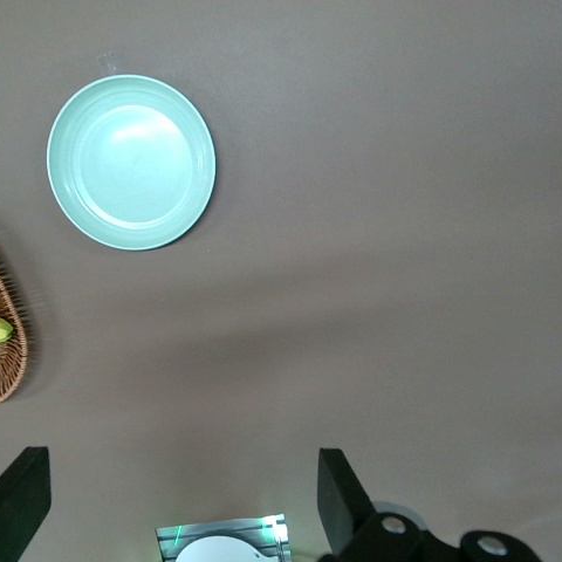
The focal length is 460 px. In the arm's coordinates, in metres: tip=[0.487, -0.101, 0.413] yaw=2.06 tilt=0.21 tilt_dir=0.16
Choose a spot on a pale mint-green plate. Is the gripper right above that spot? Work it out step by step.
Pale mint-green plate: at (131, 158)
Where the gripper would land: (228, 241)
Error right in the picture ≈ -0.114 m
Error up in the picture ≈ 0.103 m
Picture right, in the arm's axes = (cos(yaw), sin(yaw)) = (cos(2.06), sin(2.06)) = (-0.470, 0.883)
Picture up, in the arm's axes = (-sin(yaw), cos(yaw)) = (-0.883, -0.470)
Move = error right · picture right + error up · picture up = -0.114 · (-0.470, 0.883) + 0.103 · (-0.883, -0.470) = (-0.037, -0.149) m
Target = tip + move = (0.487, -0.101) + (-0.037, -0.149) = (0.450, -0.250) m
Distance to move = √((-0.037)² + (-0.149)²) = 0.154 m
Lined up (within 0.02 m)? 0.154 ≥ 0.02, so no
